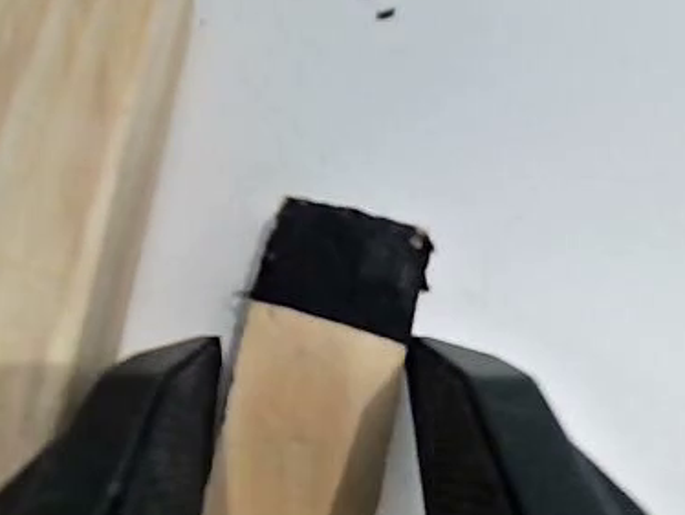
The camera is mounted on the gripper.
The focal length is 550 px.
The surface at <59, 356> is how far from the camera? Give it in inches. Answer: about 2.9 in
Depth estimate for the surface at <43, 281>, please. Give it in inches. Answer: about 3.1 in
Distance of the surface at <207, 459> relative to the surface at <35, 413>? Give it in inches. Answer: about 1.1 in
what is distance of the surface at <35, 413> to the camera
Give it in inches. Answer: about 2.8 in
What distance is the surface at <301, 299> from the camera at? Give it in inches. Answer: about 3.6 in
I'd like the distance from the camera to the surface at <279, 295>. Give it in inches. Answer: about 3.6 in
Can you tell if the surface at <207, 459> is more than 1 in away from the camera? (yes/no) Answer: yes
